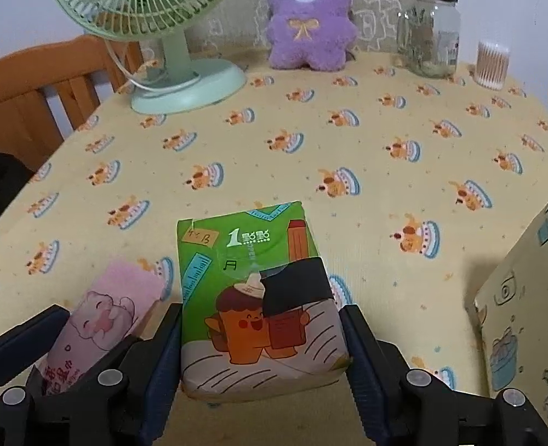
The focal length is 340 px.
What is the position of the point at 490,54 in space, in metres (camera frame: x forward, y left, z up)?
(0.394, -0.335, 0.259)

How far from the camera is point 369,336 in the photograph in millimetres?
96

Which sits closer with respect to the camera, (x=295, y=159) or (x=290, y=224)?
(x=290, y=224)

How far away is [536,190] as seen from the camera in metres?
0.25

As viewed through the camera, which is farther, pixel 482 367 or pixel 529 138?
pixel 529 138

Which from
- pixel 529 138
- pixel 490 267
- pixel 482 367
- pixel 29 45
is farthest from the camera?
pixel 29 45

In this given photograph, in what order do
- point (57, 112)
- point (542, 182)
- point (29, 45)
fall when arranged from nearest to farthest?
1. point (542, 182)
2. point (29, 45)
3. point (57, 112)

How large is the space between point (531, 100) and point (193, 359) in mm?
585

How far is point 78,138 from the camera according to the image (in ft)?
1.29

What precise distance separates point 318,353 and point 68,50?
2.450 ft

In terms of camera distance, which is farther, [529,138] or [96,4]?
[529,138]

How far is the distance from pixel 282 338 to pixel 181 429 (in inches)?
3.85

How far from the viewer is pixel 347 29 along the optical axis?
435mm

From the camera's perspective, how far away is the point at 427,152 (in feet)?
0.98

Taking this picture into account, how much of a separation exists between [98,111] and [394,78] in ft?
1.48

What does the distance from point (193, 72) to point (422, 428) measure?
495 millimetres

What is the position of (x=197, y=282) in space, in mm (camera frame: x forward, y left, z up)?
(113, 26, -20)

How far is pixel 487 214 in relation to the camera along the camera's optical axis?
235mm

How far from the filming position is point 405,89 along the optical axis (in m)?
0.41

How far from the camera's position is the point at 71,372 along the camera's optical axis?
11.6 centimetres

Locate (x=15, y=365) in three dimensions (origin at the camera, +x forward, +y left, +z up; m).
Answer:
(0.100, 0.107, -0.059)

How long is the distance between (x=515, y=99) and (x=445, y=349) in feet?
1.47

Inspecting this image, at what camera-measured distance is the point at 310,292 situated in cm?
11.0
